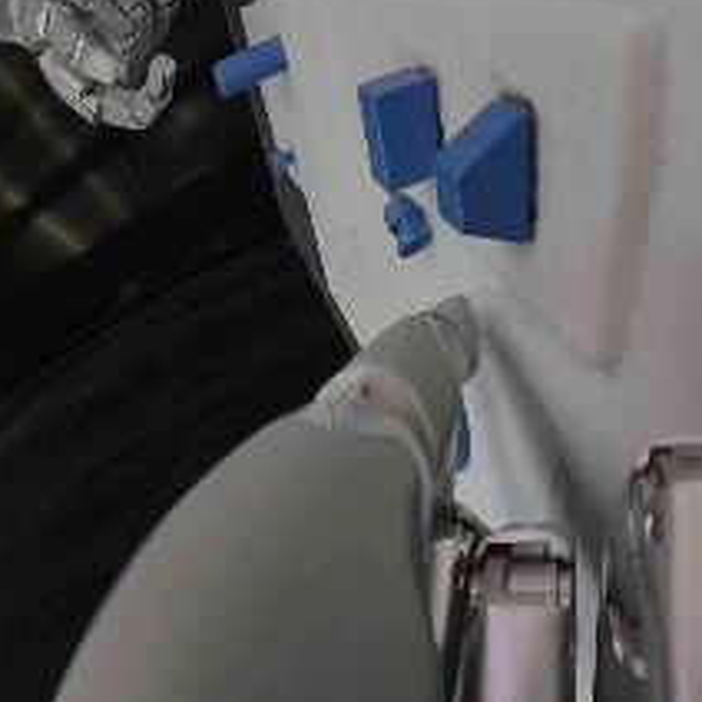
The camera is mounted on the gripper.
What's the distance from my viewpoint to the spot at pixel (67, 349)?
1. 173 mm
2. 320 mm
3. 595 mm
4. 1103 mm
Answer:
4
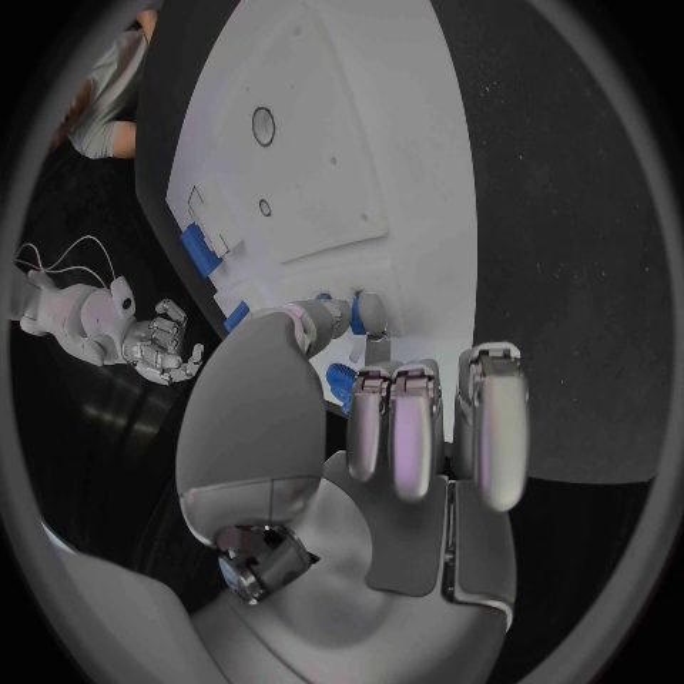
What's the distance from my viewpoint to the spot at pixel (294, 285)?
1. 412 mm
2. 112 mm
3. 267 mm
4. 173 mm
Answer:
4
